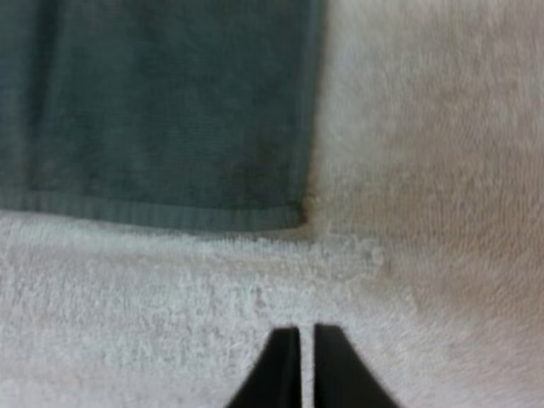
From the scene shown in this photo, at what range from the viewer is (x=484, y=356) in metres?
0.280

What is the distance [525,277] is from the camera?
276mm

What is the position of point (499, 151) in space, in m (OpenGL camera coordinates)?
(0.116, 0.032, -0.274)

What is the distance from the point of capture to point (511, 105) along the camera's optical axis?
273 mm

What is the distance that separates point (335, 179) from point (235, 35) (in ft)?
0.313

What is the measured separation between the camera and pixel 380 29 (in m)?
0.277

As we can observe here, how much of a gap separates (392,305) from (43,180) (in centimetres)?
20.8

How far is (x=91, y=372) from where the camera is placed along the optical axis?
0.301 m

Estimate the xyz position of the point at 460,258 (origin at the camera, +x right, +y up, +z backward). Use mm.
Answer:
(97, -25, -278)

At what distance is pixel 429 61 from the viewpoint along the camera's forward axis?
0.904 feet

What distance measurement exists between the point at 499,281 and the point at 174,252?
0.177 m

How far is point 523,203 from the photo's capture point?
274mm

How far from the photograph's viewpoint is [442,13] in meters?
0.274

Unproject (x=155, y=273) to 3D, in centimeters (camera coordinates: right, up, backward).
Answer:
(-6.9, -3.5, -29.4)

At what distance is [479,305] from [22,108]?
0.905ft

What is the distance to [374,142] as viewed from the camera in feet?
0.917

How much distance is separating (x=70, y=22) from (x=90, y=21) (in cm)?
1.2

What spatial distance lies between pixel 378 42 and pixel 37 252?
0.735 feet
